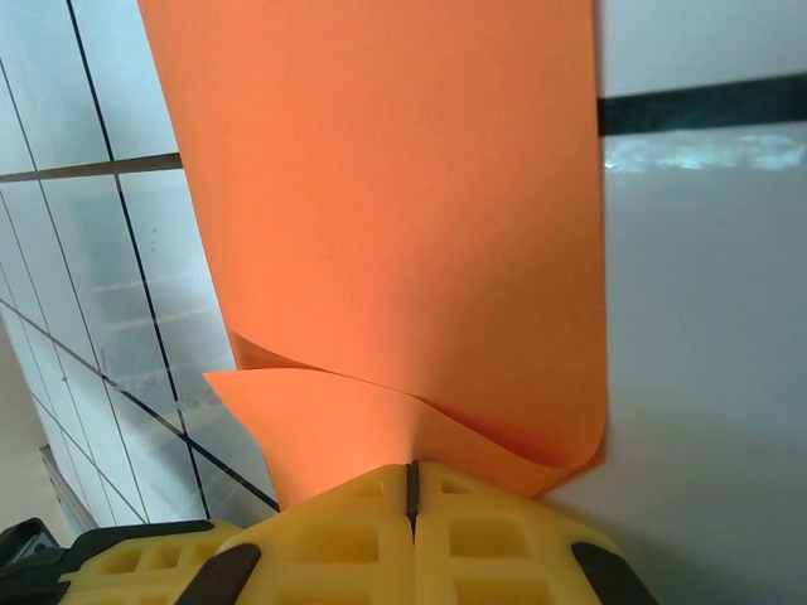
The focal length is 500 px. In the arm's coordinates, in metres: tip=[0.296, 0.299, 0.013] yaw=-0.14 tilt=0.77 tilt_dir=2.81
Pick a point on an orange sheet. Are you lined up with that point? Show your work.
Orange sheet: pixel (391, 156)
Going straight down, the gripper lands at: (425, 483)
Error right in the picture ~ -0.002 m
Error up in the picture ~ 0.059 m
Picture right, in the arm's axes = (cos(yaw), sin(yaw)) = (cos(-0.14), sin(-0.14)) = (0.990, -0.140)
Picture up, in the arm's axes = (-sin(yaw), cos(yaw)) = (0.140, 0.990)
Move = error right * picture right + error up * picture up = -0.002 * (0.990, -0.140) + 0.059 * (0.140, 0.990) = (0.006, 0.059) m
Target = tip + move = (0.296, 0.299) + (0.006, 0.059) = (0.302, 0.358) m
Length of the move = sqrt(0.006**2 + 0.059**2) = 0.059 m
Lined up (within 0.02 m)? 0.059 >= 0.02, so no
